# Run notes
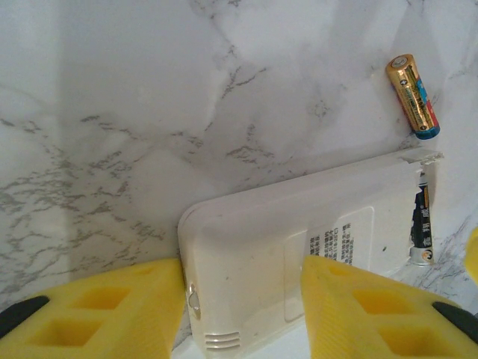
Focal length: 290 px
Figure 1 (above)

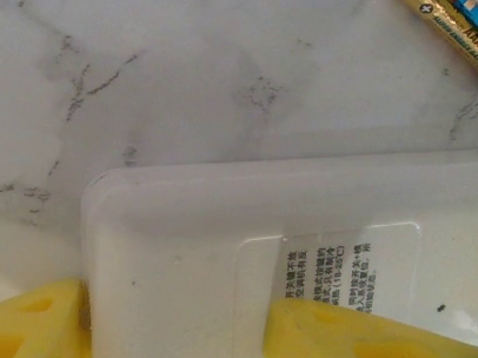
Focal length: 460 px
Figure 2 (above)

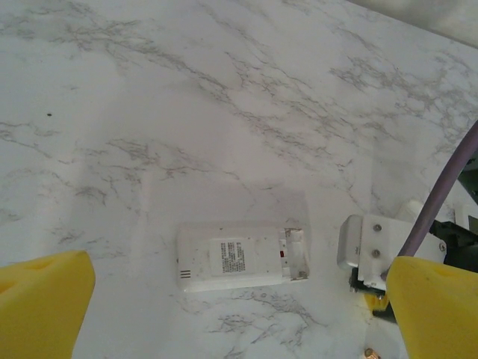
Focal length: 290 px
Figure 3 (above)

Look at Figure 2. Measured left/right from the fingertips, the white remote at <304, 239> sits 2.2 centimeters right.
